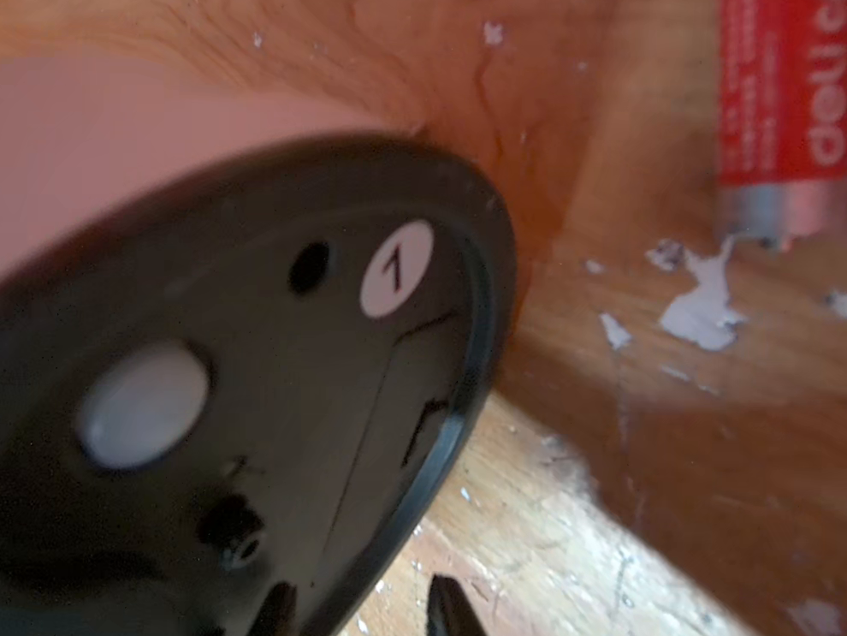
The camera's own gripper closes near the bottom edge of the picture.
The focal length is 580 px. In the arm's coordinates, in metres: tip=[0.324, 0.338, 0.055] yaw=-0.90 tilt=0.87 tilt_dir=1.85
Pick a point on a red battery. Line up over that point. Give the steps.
Red battery: pixel (784, 22)
Spot straight below the gripper: (505, 522)
Gap right in the picture ≈ 0.043 m
Gap up in the picture ≈ 0.083 m
Picture right, in the arm's axes = (cos(yaw), sin(yaw)) = (cos(-0.90), sin(-0.90)) = (0.622, -0.783)
Picture up, in the arm's axes = (-sin(yaw), cos(yaw)) = (0.783, 0.622)
Move = gap right × picture right + gap up × picture up = 0.043 × (0.622, -0.783) + 0.083 × (0.783, 0.622) = (0.092, 0.018) m
Target = tip + move = (0.324, 0.338) + (0.092, 0.018) = (0.416, 0.356) m
Distance to move = √(0.092² + 0.018²) = 0.094 m
Already lined up (within 0.02 m)? 0.094 ≥ 0.02, so no
